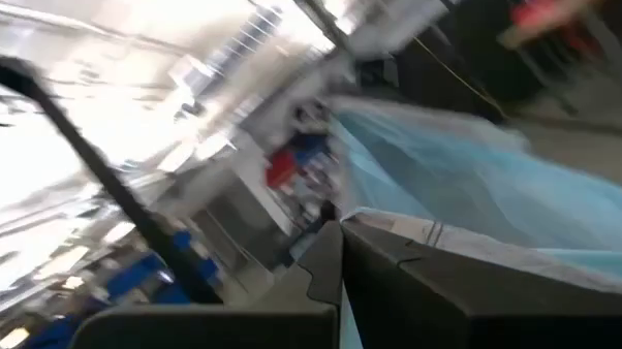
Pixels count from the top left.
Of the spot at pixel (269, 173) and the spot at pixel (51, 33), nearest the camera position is the spot at pixel (51, 33).
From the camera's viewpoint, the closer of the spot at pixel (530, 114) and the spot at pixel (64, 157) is the spot at pixel (64, 157).
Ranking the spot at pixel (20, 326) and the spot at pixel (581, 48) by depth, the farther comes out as the spot at pixel (581, 48).
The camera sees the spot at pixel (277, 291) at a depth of 0.06 meters.
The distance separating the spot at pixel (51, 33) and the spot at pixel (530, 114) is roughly 4.80 meters.
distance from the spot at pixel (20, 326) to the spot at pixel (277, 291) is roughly 3.83 meters
